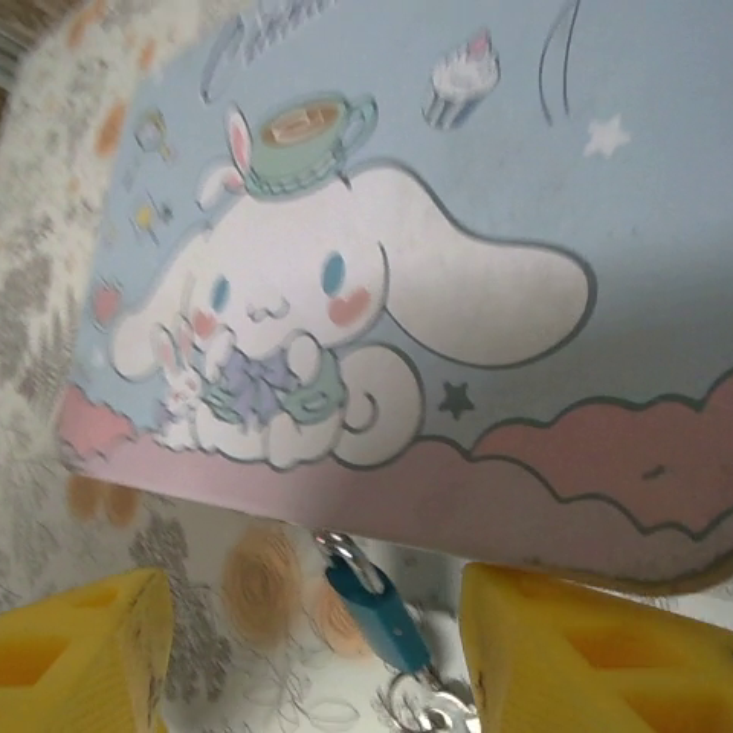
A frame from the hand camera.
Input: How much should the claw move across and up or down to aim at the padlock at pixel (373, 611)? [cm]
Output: 1.4 centimeters to the right, 3.8 centimeters down
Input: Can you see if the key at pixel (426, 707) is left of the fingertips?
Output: no
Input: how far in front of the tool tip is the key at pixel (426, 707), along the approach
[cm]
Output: 3.5 centimeters
